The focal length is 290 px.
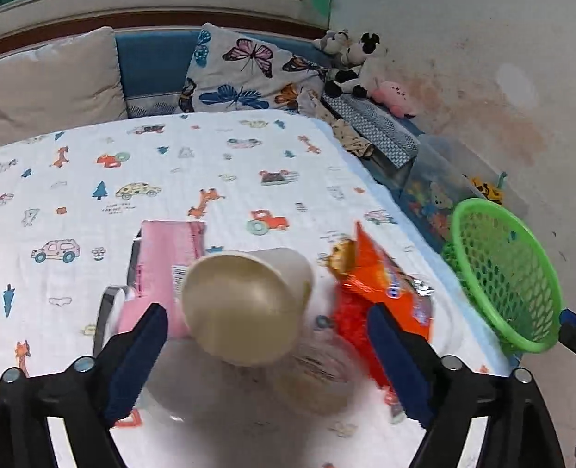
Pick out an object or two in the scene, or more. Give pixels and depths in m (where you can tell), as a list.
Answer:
- white paper cup (247, 304): 0.152 m
- pink pouch (169, 257): 0.199 m
- clear plastic lid (312, 373)
- tabletop (89, 174): 0.277 m
- orange snack wrapper (386, 275): 0.189 m

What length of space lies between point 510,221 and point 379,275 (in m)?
0.41

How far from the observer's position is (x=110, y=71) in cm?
73.5

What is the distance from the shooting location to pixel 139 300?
164 mm

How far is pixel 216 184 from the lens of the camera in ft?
1.05

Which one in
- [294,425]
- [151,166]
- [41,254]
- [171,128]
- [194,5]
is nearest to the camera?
[294,425]

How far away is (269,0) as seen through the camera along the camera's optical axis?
140.9cm

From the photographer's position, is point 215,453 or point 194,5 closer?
point 215,453

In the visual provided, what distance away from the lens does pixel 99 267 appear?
0.678ft

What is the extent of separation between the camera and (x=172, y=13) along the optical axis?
0.95 meters

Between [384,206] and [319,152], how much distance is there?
13.6 cm

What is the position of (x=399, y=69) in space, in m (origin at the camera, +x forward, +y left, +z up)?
(1.098, -0.534, 0.758)

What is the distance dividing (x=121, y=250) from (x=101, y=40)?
928 millimetres

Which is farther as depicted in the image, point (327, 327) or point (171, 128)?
point (171, 128)

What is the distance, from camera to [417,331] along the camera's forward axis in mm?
180

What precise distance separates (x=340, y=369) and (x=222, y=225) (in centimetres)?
17.4

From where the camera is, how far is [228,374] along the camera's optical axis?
0.599ft

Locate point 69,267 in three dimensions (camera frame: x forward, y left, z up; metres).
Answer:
(0.196, 0.191, -0.031)
